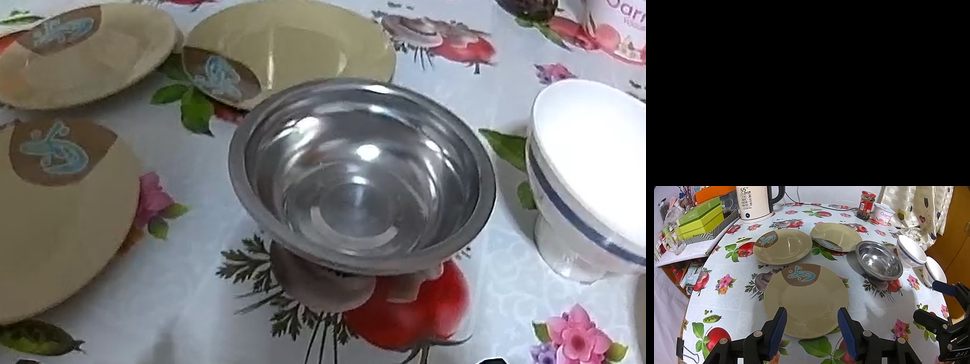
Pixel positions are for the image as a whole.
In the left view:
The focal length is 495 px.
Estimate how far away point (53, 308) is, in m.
0.227
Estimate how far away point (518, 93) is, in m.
0.330
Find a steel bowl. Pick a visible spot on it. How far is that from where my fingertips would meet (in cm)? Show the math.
Where the fingertips would meet: at (262, 358), depth ~ 12.9 cm
Steel bowl: at (362, 178), depth ~ 27.4 cm
Forward = object depth - fingertip depth = 27.4 - 12.9 = 14.5 cm
Right of the fingertips ~ 5.8 cm
Down from the fingertips ~ -6.1 cm
Distance = sqrt(forward**2 + right**2 + down**2) = sqrt(14.5**2 + 5.8**2 + (-6.1)**2) = 16.8 cm
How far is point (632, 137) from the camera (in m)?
0.211
